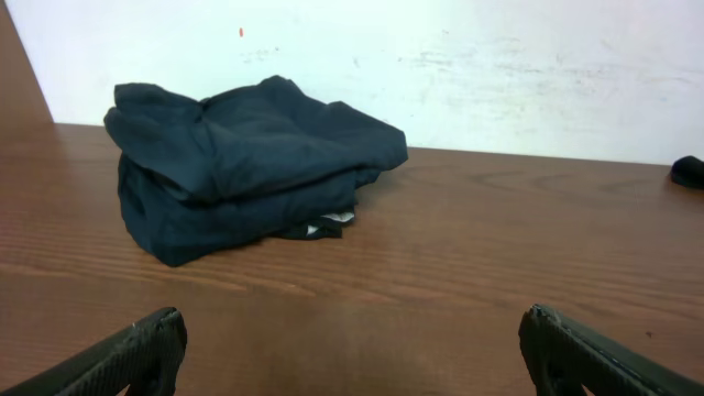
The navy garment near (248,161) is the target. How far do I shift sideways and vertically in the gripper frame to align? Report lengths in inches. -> left 3.4 and down 1.2
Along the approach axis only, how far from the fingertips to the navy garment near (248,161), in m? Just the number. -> 0.207
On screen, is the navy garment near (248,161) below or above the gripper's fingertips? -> above
